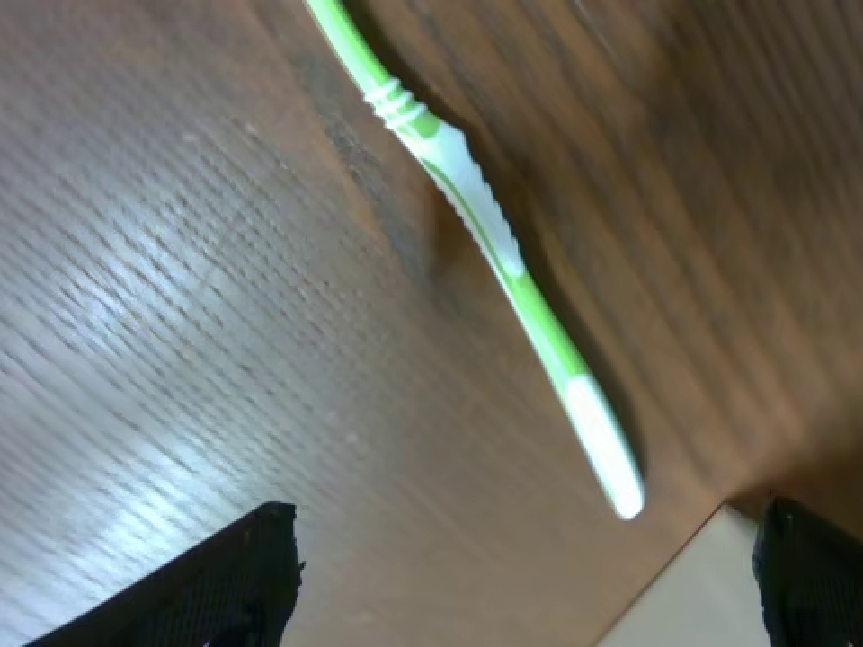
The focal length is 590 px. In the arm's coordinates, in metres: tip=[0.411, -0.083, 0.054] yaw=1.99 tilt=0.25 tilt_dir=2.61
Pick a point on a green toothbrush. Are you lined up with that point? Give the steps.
Green toothbrush: at (432, 137)
Where the gripper would land: (460, 375)
Error right in the image ≈ -0.006 m
Error up in the image ≈ 0.061 m
Image right, in the arm's axes = (cos(yaw), sin(yaw)) = (cos(1.99), sin(1.99)) = (-0.407, 0.913)
Image up, in the arm's axes = (-sin(yaw), cos(yaw)) = (-0.913, -0.407)
Move = error right * image right + error up * image up = -0.006 * (-0.407, 0.913) + 0.061 * (-0.913, -0.407) = (-0.053, -0.030) m
Target = tip + move = (0.411, -0.083) + (-0.053, -0.030) = (0.358, -0.113) m
Distance to move = sqrt((-0.053)^2 + (-0.030)^2) = 0.061 m
Lined up (within 0.02 m)? 0.061 >= 0.02, so no
